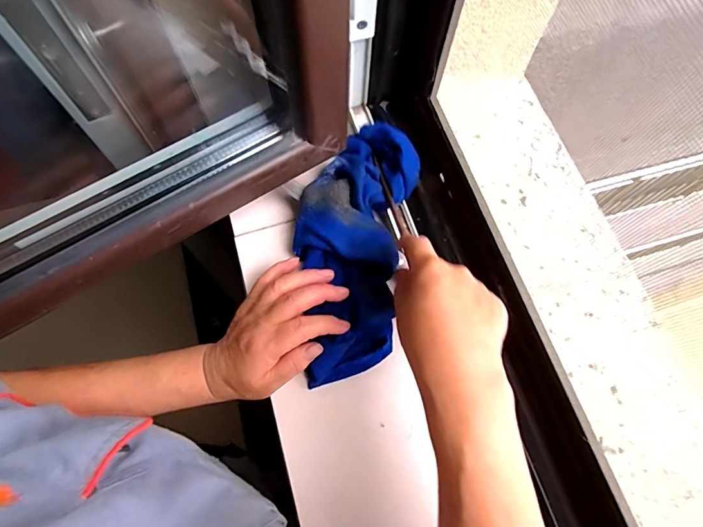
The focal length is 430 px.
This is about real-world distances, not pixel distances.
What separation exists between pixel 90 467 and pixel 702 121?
2.407m

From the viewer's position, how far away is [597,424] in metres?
0.372

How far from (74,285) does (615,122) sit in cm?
226.1

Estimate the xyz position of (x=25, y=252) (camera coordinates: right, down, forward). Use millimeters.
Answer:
(-256, -9, 334)

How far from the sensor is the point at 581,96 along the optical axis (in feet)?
6.284

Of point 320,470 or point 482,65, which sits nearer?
point 320,470

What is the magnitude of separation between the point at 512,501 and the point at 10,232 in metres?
0.396

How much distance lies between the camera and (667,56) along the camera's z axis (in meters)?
1.721

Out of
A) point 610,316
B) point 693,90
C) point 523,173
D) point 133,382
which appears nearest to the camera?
point 133,382

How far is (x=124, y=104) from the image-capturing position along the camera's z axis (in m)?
0.425

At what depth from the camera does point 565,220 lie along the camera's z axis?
46.1 centimetres

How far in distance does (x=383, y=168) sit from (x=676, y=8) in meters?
1.882

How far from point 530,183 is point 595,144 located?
192.3 cm

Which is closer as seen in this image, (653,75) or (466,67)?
(466,67)

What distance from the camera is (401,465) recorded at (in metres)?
0.356

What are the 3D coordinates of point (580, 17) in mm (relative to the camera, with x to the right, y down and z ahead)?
(843, -908, 1565)

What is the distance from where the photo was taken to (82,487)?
0.225 m

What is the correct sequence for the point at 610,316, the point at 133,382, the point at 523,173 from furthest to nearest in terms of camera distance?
the point at 523,173, the point at 610,316, the point at 133,382

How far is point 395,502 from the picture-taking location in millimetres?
348

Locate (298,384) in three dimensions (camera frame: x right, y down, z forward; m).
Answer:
(-0.047, 0.107, 0.378)

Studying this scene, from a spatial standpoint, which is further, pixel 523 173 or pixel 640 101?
pixel 640 101

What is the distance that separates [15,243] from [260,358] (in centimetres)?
21.0

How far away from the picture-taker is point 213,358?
37.0 centimetres
